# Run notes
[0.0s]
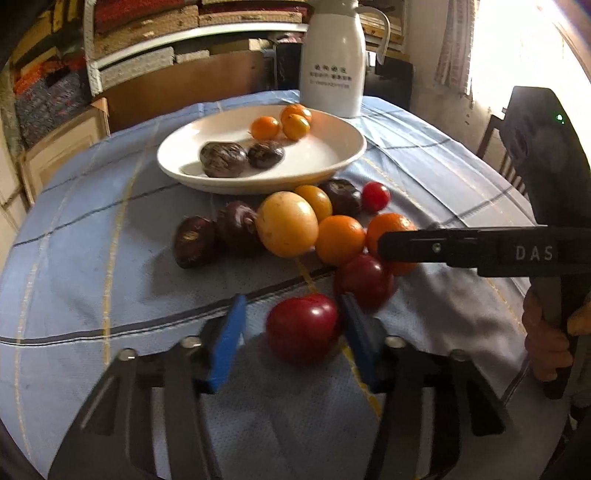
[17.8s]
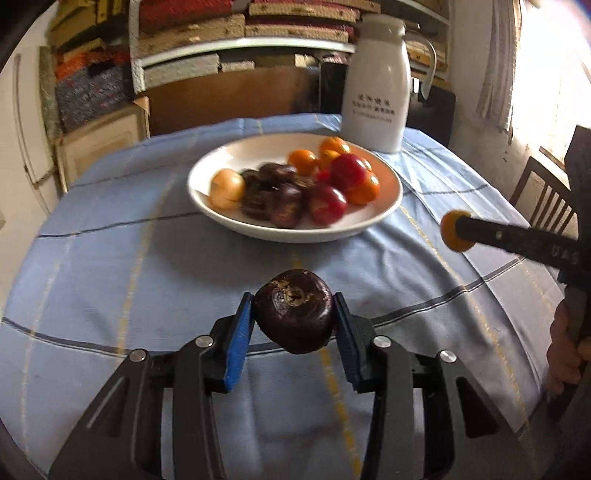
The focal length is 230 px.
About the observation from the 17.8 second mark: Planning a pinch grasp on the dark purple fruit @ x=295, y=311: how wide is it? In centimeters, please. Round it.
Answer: 4cm
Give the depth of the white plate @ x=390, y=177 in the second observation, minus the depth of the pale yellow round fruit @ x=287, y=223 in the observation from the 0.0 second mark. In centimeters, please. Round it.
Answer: 13cm
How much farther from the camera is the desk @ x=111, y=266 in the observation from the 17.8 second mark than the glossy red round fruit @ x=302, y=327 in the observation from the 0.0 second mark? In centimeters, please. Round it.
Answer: 9cm
